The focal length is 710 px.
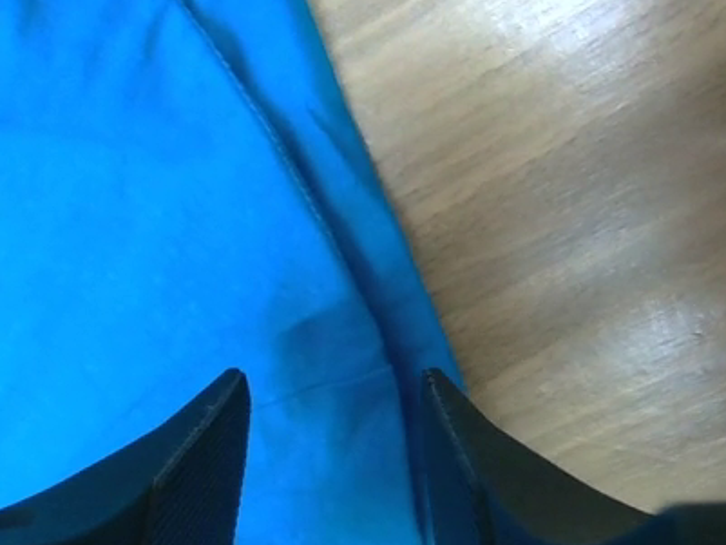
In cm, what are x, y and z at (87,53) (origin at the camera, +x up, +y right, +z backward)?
(4.8, -6.1, -15.7)

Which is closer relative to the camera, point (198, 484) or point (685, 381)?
point (198, 484)

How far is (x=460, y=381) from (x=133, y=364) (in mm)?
80

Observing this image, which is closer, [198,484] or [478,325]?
[198,484]

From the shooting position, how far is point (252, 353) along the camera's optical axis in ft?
0.552

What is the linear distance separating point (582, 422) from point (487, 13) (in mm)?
91

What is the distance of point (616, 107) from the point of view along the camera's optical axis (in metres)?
0.145

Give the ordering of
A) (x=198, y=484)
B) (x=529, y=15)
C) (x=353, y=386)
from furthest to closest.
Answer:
(x=353, y=386) → (x=529, y=15) → (x=198, y=484)

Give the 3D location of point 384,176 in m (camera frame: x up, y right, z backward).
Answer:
(0.021, 0.005, -0.156)

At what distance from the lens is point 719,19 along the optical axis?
0.139 meters

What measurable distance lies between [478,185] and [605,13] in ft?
0.137

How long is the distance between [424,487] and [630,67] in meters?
0.104

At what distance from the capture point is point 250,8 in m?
0.149

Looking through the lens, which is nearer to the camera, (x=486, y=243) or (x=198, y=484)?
(x=198, y=484)

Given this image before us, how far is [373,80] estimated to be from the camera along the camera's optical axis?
0.152 m

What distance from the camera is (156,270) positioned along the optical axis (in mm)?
167

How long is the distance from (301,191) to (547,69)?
0.057 meters

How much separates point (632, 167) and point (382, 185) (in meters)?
0.052

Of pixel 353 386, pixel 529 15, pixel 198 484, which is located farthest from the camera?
pixel 353 386

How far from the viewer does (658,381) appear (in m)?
0.156

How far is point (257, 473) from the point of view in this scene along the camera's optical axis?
17.5cm

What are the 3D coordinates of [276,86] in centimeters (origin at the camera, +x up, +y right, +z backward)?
(3.9, -1.8, -15.2)

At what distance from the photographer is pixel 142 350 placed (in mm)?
173
